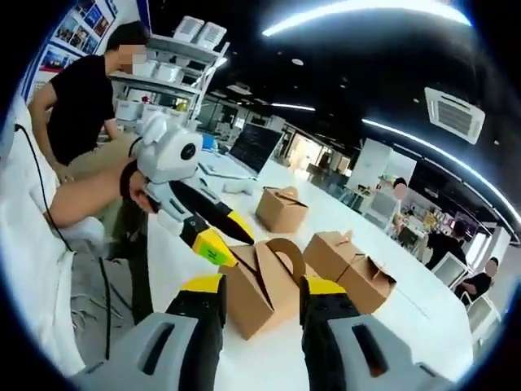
Versus the paper box at (281, 212), is the dark monitor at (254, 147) closer or farther in camera depth?
farther
Is the paper box at (281, 212) too wide for a 71 millimeters grip? Return a boolean.
True
The paper box at (281, 212) is the goal: which vertical direction on screen gets the dark monitor there?
down
